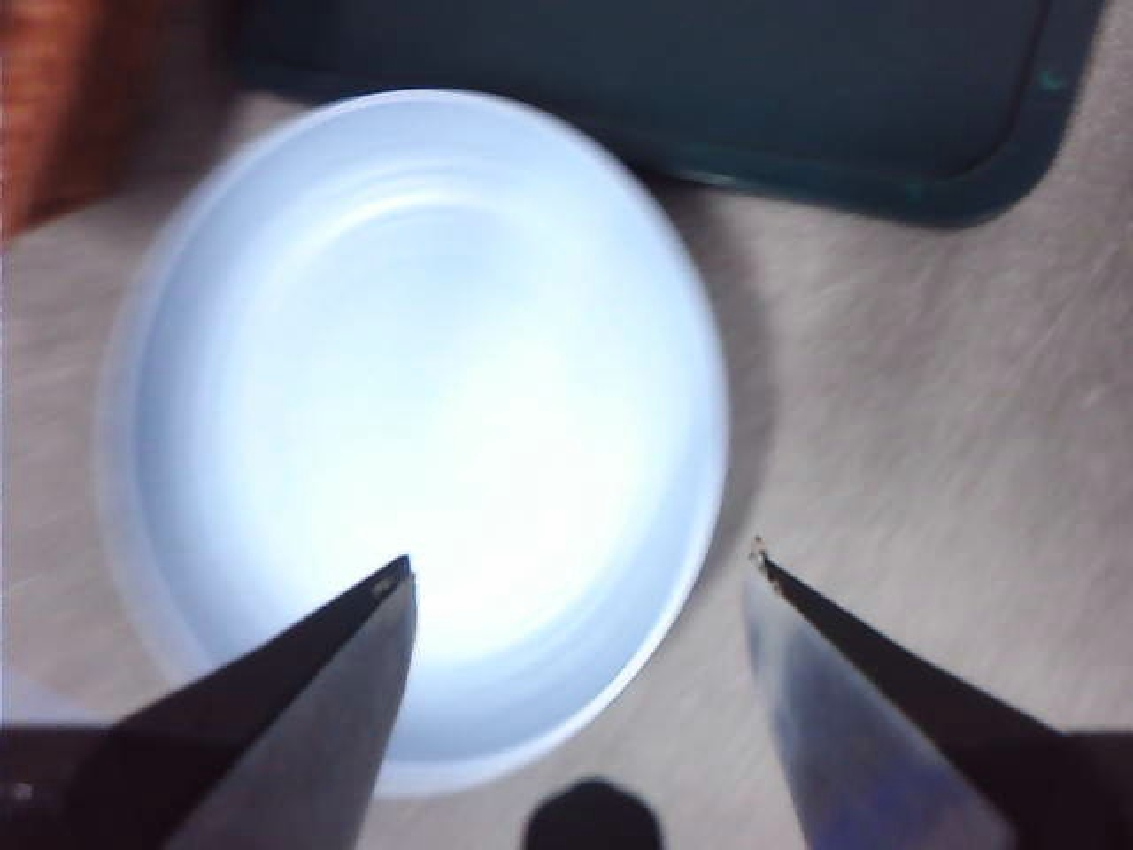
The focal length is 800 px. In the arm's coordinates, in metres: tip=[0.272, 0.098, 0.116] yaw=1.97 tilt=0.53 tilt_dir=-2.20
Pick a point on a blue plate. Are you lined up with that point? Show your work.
Blue plate: pixel (416, 427)
Where the gripper would land: (674, 539)
Error right in the image: about -0.085 m
Error up in the image: about 0.034 m
Image right, in the arm's axes = (cos(yaw), sin(yaw)) = (cos(1.97), sin(1.97)) = (-0.389, 0.921)
Image up, in the arm's axes = (-sin(yaw), cos(yaw)) = (-0.921, -0.389)
Move = error right * image right + error up * image up = -0.085 * (-0.389, 0.921) + 0.034 * (-0.921, -0.389) = (0.002, -0.092) m
Goal = tip + move = (0.272, 0.098) + (0.002, -0.092) = (0.274, 0.006) m
Distance to move = sqrt(0.002^2 + (-0.092)^2) = 0.092 m
Lined up (within 0.02 m)? 0.092 >= 0.02, so no
